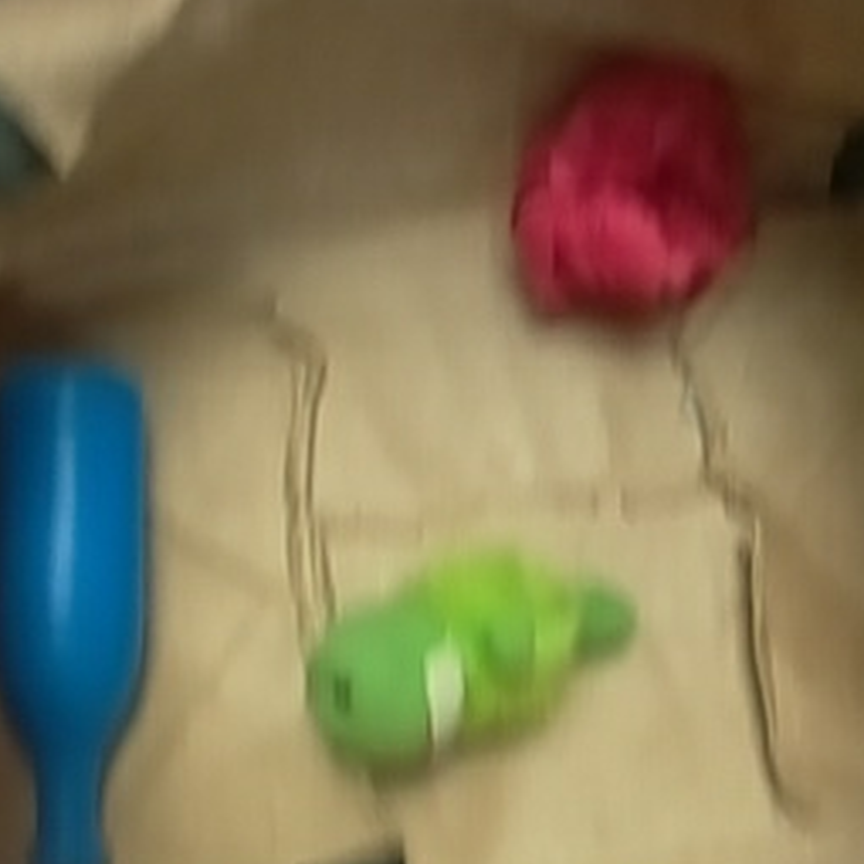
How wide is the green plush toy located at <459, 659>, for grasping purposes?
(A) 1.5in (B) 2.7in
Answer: (A)
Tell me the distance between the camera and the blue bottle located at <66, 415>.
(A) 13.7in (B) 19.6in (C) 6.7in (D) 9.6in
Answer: (D)
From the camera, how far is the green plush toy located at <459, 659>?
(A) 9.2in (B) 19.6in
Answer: (A)
